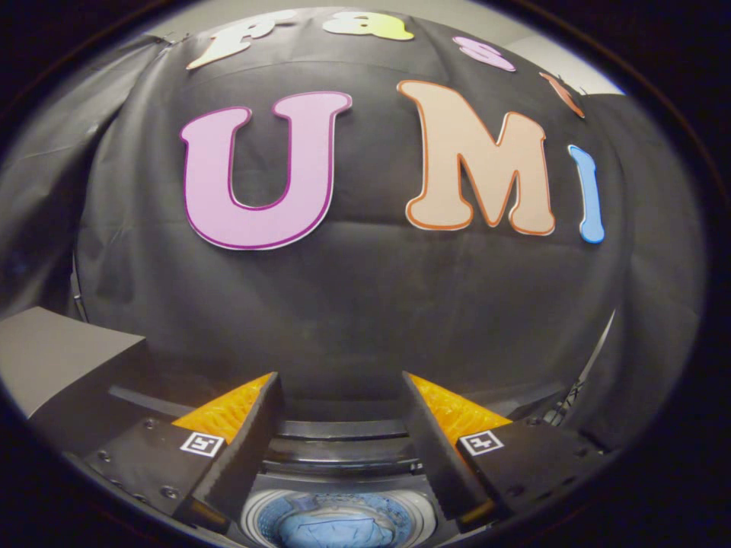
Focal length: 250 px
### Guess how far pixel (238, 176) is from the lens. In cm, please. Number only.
32.1

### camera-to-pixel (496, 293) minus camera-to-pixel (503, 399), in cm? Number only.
-6.3

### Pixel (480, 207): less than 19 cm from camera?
no

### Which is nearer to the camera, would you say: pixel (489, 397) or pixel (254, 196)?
pixel (254, 196)

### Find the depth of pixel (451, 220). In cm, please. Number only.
36.0

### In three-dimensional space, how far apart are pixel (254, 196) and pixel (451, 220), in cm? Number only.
29.9

